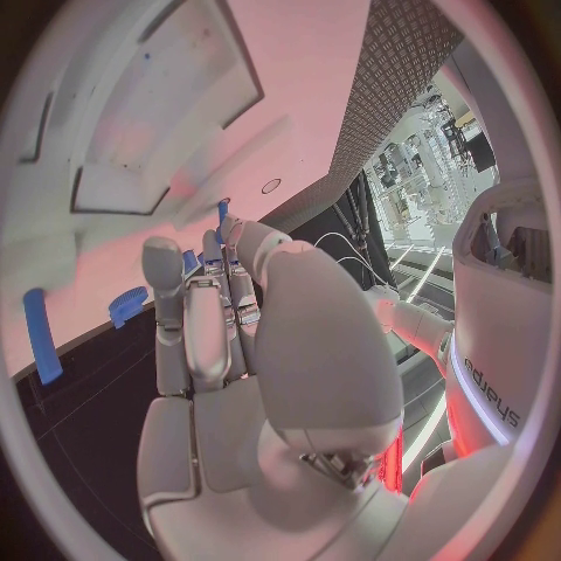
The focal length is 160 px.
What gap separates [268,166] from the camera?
0.116 m

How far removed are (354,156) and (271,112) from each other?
19.4 cm

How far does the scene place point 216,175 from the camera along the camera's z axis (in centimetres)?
8.6

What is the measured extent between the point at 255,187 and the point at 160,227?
86 millimetres

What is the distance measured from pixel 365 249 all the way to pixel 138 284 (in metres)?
0.738

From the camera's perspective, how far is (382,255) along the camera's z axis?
1.203 meters

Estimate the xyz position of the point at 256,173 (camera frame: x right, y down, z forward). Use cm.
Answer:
(-1.5, -6.8, 11.6)

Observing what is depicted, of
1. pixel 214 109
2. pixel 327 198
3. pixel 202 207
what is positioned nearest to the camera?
pixel 214 109

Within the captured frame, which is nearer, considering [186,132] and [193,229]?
[186,132]

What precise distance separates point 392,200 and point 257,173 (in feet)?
11.531

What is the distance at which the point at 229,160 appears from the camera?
81 millimetres

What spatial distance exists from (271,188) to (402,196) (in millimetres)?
3592

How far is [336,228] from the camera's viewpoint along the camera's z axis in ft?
2.145

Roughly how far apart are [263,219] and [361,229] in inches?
21.06

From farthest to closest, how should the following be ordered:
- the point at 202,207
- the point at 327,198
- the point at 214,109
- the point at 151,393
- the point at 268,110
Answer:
1. the point at 151,393
2. the point at 327,198
3. the point at 202,207
4. the point at 268,110
5. the point at 214,109

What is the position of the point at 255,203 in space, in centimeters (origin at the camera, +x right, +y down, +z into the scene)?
(-2.3, -7.0, 17.3)

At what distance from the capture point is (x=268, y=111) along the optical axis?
6.5 centimetres

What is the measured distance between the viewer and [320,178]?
0.226 meters

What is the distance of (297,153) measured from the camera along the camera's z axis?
12.3 centimetres

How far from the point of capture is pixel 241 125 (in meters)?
0.062

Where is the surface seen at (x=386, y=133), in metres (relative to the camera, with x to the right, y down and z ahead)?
(0.153, -0.162, 0.150)

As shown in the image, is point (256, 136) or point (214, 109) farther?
point (256, 136)

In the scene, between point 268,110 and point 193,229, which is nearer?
point 268,110
